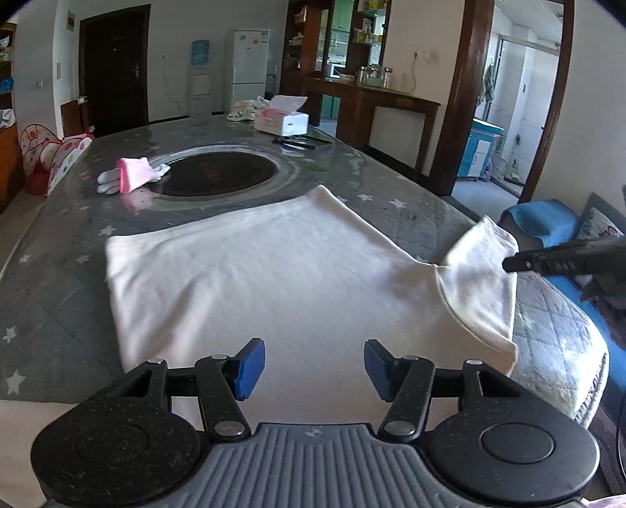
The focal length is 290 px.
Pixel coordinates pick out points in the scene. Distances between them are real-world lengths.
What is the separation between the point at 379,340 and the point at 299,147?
50.8cm

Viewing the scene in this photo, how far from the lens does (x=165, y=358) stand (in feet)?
0.565

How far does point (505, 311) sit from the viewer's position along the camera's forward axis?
0.819 feet

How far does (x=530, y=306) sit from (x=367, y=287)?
0.205m

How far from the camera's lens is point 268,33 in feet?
9.438

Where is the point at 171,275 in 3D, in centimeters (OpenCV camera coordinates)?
(-13.0, 0.1, 24.1)

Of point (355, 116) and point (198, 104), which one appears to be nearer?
point (355, 116)

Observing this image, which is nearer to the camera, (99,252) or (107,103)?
(99,252)

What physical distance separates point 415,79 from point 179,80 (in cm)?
322.3

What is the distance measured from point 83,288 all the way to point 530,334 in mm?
453

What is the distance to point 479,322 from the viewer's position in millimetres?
226

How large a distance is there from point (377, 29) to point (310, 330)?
11.005 ft

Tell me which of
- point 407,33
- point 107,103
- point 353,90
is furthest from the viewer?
point 107,103

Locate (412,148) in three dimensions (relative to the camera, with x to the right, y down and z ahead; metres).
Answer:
(0.831, -1.076, 2.217)

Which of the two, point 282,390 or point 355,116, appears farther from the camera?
point 355,116

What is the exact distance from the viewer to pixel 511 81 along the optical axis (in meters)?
2.454

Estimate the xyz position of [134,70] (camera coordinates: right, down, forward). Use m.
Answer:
(-2.540, -2.872, 2.726)

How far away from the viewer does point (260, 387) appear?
0.570ft

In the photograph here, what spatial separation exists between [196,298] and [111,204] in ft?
0.902

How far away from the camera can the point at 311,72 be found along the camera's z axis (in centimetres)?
341.7

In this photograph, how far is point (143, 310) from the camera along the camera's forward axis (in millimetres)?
205

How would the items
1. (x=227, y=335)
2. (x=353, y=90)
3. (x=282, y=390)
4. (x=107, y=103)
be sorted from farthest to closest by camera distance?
(x=107, y=103) → (x=353, y=90) → (x=227, y=335) → (x=282, y=390)

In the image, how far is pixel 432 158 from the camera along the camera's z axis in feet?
6.824
